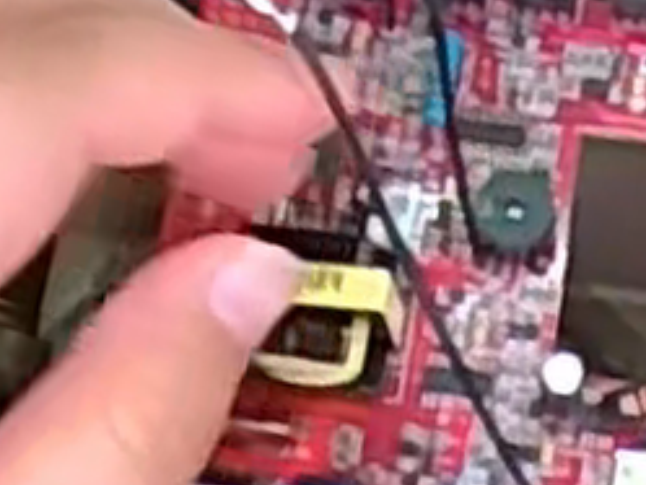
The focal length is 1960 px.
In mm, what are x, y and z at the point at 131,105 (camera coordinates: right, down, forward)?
(-21, -15, 222)

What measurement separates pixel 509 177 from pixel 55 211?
8.9cm

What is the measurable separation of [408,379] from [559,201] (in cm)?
3.4

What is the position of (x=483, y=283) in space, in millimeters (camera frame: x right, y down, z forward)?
(23, 6, 285)

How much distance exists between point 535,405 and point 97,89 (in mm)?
91

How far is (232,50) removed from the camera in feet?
0.754

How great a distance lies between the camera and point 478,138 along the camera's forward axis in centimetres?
29.3

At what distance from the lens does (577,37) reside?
29.5 cm

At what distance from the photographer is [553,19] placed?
297mm

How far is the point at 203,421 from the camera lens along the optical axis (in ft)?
0.740

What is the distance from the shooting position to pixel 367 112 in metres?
0.297

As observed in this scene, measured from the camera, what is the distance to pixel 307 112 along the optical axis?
0.773 ft

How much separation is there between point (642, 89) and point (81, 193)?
0.105 meters

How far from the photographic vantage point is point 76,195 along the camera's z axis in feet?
0.717

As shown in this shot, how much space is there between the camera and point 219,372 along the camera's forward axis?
0.226 metres

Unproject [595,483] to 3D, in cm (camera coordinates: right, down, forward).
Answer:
(3.8, 3.4, 27.5)
